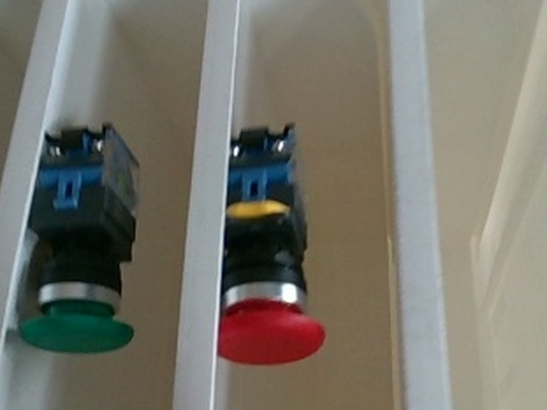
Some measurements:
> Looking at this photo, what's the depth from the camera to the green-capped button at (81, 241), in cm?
Somewhere near 23 cm.
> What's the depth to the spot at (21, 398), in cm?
The camera is 22 cm from the spot at (21, 398).
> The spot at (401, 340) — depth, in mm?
Depth: 201 mm.
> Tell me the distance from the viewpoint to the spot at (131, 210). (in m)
About 0.25 m.
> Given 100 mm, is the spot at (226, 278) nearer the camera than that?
nope
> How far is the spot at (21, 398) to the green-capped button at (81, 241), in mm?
That's roughly 56 mm.
